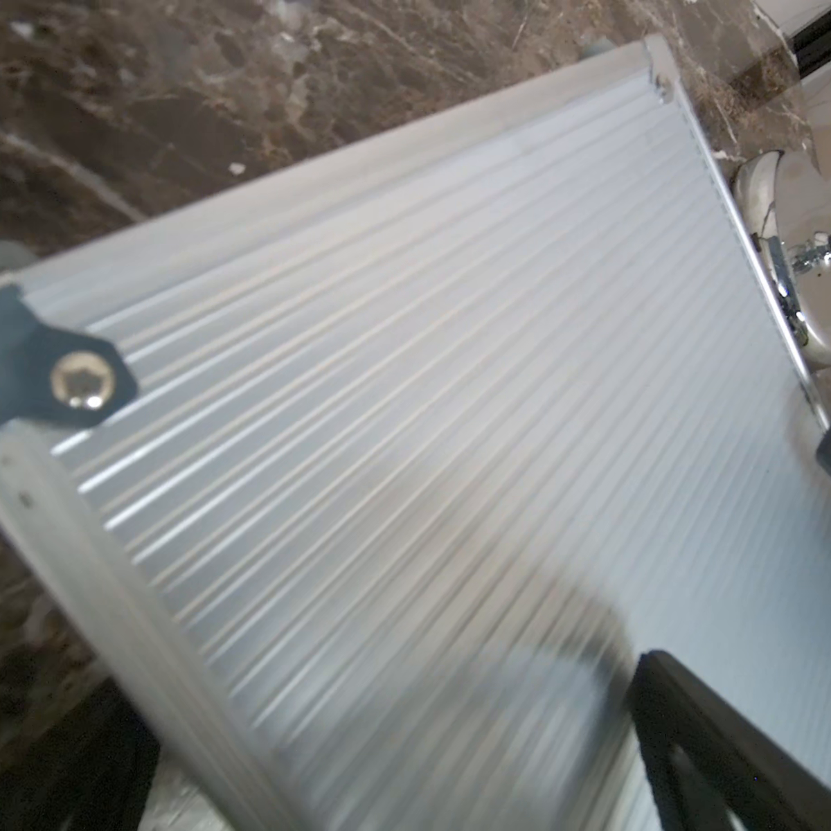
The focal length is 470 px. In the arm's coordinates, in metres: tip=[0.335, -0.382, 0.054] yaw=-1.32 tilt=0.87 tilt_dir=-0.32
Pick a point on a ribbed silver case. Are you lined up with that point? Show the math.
Ribbed silver case: at (449, 474)
Spot straight below the gripper: (396, 678)
Gap right in the picture ≈ -0.002 m
Gap up in the picture ≈ 0.037 m
Picture right, in the arm's axes = (cos(yaw), sin(yaw)) = (cos(-1.32), sin(-1.32)) = (0.248, -0.969)
Picture up, in the arm's axes = (-sin(yaw), cos(yaw)) = (0.969, 0.248)
Move = gap right · picture right + gap up · picture up = -0.002 · (0.248, -0.969) + 0.037 · (0.969, 0.248) = (0.035, 0.011) m
New position = tip + move = (0.335, -0.382) + (0.035, 0.011) = (0.370, -0.371) m
Distance to move = √(0.035² + 0.011²) = 0.037 m
Lined up (within 0.02 m)? 0.037 ≥ 0.02, so no
